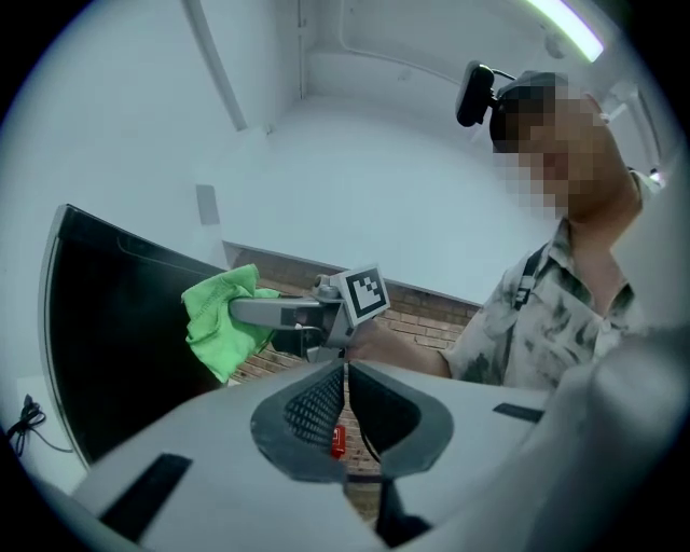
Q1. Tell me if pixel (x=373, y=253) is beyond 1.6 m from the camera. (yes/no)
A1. No.

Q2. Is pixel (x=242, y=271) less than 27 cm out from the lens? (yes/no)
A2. Yes.

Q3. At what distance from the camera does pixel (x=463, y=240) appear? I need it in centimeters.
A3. 94.1 cm.

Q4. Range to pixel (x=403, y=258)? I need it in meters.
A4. 0.876 m.

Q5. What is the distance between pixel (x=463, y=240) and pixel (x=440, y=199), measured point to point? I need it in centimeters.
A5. 32.7 cm.

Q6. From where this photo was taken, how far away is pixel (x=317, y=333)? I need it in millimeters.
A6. 192 mm.

